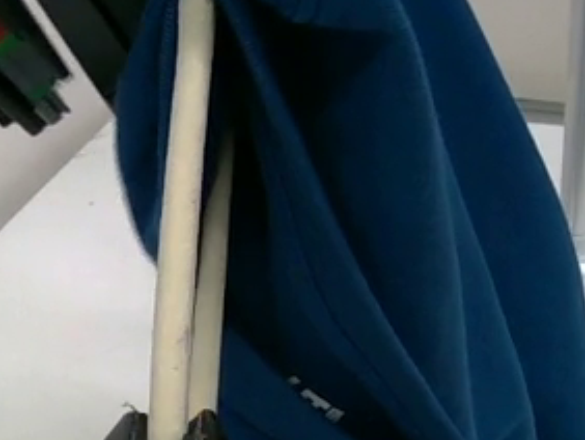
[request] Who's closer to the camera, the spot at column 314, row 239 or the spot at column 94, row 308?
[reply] the spot at column 314, row 239
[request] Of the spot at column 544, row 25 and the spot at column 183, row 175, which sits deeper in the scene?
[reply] the spot at column 544, row 25
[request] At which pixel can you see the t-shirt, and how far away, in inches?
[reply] column 424, row 239, 7.2 inches
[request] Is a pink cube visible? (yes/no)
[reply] no
